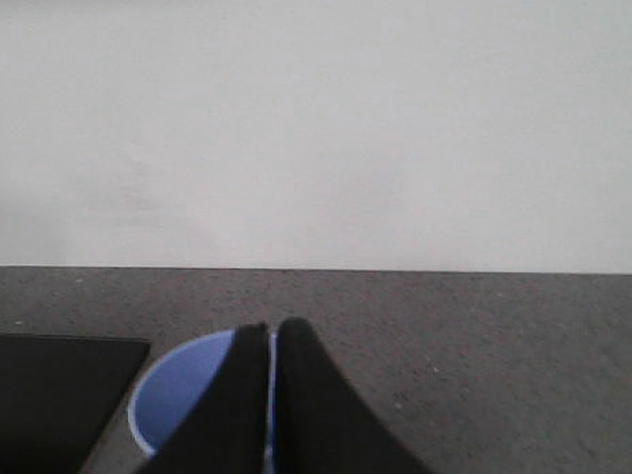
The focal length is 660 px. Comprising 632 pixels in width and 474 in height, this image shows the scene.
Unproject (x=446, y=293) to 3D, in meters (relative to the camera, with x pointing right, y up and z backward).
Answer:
(0.097, -0.042, -0.509)

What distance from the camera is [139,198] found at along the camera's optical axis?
1.807 ft

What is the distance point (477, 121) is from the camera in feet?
1.53

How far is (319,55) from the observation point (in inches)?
18.51

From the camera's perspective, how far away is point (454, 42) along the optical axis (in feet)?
1.47

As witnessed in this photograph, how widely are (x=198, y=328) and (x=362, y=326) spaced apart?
124mm

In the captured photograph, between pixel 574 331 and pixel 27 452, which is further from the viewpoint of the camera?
pixel 574 331

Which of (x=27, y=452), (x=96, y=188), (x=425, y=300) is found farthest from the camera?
(x=96, y=188)

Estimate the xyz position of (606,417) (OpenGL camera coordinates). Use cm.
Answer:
(16.3, -10.1, -39.8)

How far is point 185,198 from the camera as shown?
0.54 m

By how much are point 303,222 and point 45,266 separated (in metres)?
0.25

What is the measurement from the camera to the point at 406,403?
16.58 inches

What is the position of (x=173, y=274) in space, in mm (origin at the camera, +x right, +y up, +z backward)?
(-123, -32, -572)

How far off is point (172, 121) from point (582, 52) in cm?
29.5

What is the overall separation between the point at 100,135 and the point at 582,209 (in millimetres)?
370

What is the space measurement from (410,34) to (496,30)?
0.06m

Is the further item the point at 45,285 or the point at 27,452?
the point at 45,285

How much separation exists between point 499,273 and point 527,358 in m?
0.10

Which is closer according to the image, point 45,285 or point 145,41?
point 145,41

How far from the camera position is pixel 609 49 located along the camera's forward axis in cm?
43.0

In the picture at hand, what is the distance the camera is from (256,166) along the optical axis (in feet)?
1.69

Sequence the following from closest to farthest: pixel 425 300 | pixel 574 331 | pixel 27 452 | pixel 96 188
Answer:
pixel 27 452 → pixel 574 331 → pixel 425 300 → pixel 96 188

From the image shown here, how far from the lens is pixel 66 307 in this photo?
547 mm
